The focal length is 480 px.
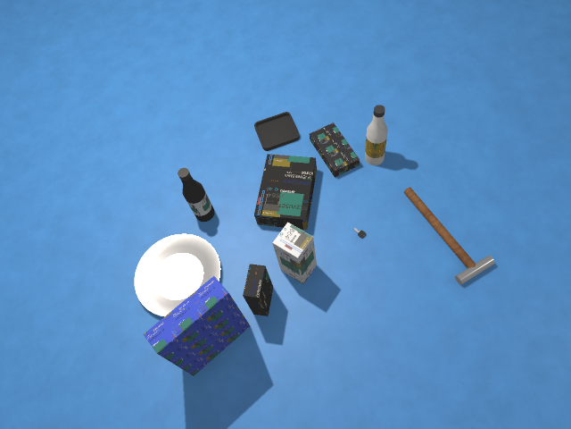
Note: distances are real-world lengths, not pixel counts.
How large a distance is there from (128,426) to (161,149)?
2.782 ft

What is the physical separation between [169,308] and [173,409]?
0.26 meters

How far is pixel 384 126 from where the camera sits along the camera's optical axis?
4.450 feet

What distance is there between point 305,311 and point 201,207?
41.9 cm

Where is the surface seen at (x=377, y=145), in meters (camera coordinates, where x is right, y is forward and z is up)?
(0.268, 1.402, 0.201)

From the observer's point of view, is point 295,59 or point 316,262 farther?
point 295,59

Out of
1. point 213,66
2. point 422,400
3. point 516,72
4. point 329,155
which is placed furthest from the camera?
point 213,66

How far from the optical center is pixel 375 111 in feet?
4.28

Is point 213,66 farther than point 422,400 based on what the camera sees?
Yes

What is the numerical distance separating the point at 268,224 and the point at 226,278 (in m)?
0.20

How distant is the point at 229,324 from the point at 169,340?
7.90 inches

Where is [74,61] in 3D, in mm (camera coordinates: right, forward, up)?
(-810, 1854, 588)

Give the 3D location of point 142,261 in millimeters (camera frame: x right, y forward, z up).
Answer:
(-417, 1406, -136)

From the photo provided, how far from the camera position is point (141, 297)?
1.35 m

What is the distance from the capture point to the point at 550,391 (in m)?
1.15

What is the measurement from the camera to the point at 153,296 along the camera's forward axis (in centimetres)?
136.3

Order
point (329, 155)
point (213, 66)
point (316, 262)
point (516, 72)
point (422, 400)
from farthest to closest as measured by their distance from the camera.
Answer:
point (213, 66), point (516, 72), point (329, 155), point (316, 262), point (422, 400)

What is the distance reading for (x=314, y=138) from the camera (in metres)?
1.52

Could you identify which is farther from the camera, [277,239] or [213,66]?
[213,66]

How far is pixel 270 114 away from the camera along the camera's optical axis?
1633 millimetres

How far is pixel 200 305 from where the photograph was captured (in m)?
1.05

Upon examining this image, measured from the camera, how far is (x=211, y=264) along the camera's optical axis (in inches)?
54.60

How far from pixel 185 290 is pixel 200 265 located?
0.265 ft
